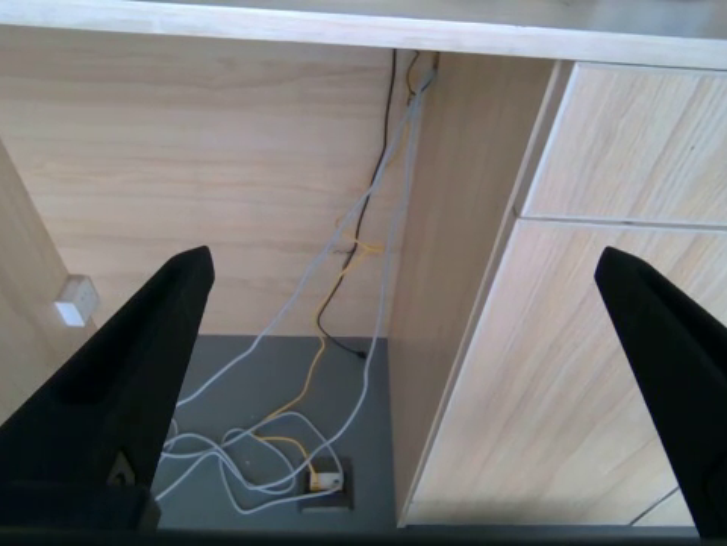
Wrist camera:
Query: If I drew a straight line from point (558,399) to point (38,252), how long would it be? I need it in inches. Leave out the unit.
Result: 41.2
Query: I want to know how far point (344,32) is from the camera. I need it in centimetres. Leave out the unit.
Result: 27.3
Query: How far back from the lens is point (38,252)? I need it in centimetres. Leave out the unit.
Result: 107.0
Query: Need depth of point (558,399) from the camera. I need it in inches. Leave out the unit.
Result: 23.0
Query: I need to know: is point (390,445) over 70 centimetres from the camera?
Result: Yes
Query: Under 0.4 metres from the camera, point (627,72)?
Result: Yes
